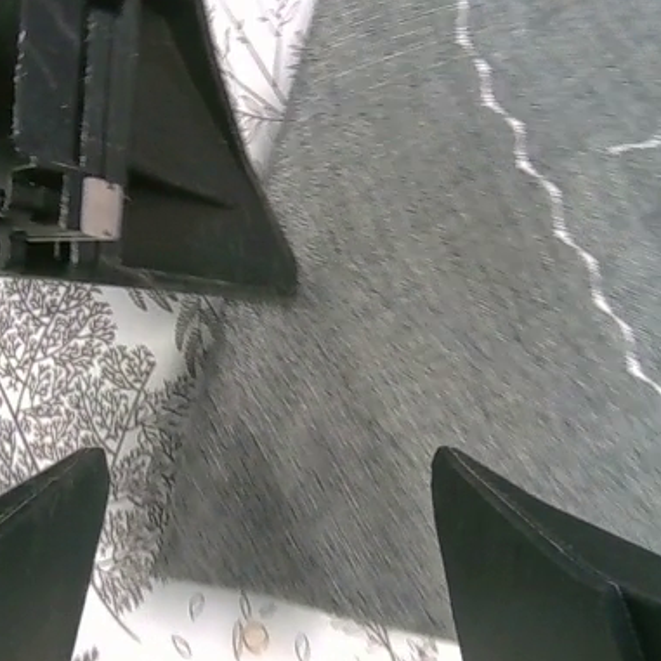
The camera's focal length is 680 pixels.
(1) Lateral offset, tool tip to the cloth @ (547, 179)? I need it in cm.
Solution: Close to 8.3 centimeters right.
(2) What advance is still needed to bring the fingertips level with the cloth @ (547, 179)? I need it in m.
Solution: 0.095 meters or so.
